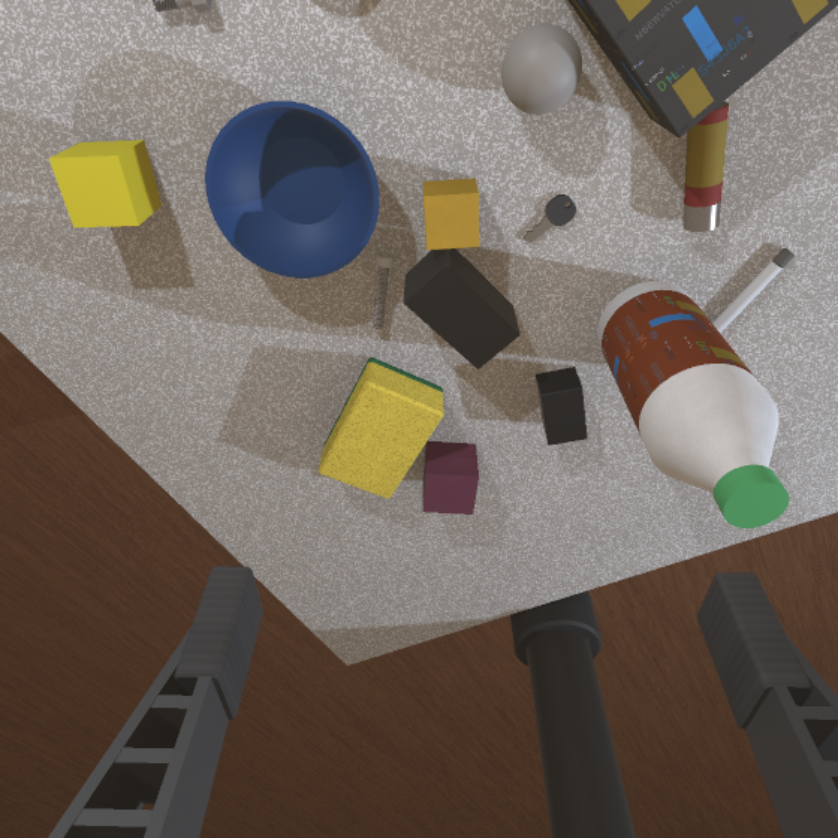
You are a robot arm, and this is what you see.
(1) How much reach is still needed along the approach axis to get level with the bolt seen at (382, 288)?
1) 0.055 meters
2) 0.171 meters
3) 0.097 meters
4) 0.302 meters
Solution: 4) 0.302 meters
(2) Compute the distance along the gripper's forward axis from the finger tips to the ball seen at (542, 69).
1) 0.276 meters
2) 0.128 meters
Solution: 1) 0.276 meters
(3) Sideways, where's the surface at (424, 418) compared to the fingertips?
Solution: 0.016 meters left.
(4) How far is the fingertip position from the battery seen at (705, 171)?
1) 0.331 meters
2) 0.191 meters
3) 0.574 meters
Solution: 1) 0.331 meters
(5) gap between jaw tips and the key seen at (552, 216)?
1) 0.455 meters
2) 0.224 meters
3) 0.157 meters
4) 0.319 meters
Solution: 4) 0.319 meters
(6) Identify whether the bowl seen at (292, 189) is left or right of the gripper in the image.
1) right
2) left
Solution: 2) left
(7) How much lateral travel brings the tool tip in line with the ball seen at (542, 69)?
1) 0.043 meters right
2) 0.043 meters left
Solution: 1) 0.043 meters right
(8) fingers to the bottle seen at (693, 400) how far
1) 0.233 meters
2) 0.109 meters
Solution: 1) 0.233 meters
